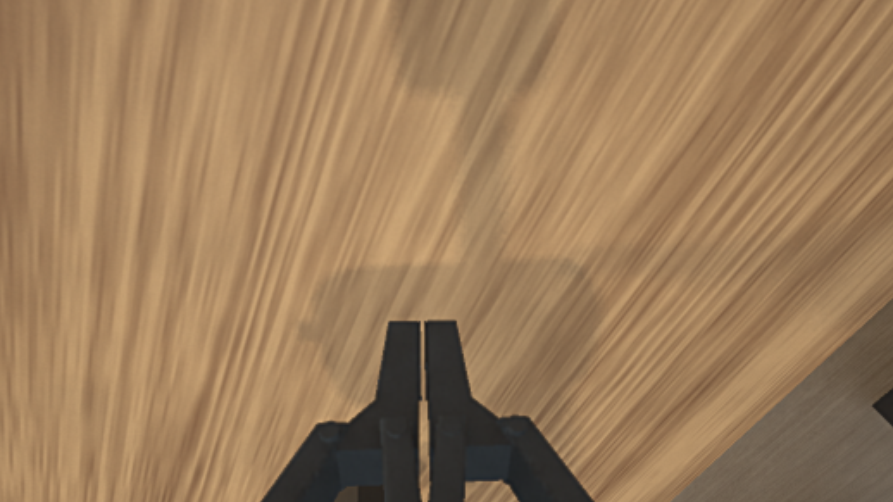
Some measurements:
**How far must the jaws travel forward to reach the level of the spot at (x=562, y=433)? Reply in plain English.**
Ignoring sideways offset, the spot at (x=562, y=433) is ahead of the fingertips along the approach axis by 5.0 cm.

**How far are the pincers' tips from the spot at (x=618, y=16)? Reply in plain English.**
The spot at (x=618, y=16) sits 11.1 cm from the gripper's fingertips.

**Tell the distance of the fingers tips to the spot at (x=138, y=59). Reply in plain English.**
The gap from the gripper tips to the spot at (x=138, y=59) is around 11.2 cm.

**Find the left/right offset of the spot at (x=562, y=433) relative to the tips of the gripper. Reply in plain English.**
The side-to-side move that centers the gripper on the spot at (x=562, y=433) is 7.1 cm right.

